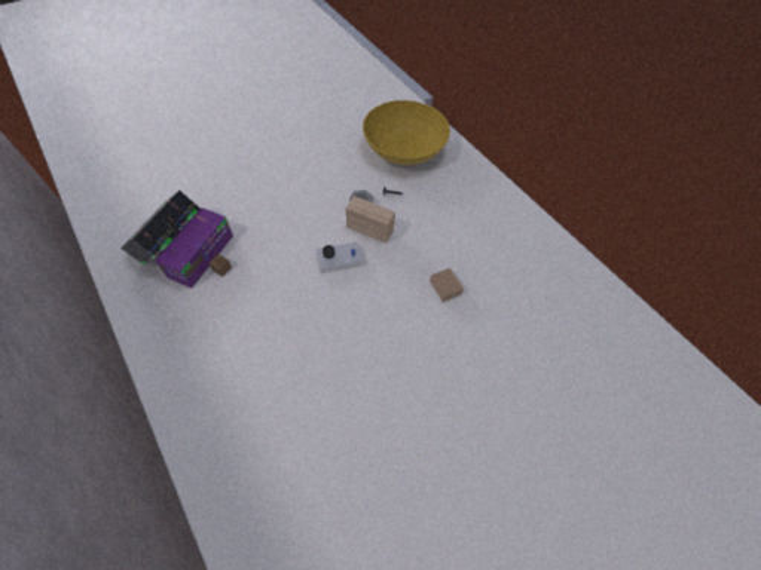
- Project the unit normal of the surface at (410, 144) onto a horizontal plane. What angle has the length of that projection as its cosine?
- around 89 deg
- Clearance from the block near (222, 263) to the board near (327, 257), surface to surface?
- around 13.7 centimetres
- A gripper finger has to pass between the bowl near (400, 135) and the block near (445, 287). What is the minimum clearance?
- around 22.1 centimetres
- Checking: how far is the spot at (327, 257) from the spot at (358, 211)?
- around 9.1 centimetres
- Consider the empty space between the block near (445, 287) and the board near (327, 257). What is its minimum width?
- around 11.3 centimetres
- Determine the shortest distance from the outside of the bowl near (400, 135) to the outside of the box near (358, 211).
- around 11.6 centimetres
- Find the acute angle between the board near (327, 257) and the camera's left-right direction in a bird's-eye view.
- around 14 deg
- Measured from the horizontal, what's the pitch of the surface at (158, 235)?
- around 45 deg
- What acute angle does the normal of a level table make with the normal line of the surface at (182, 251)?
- around 0 deg
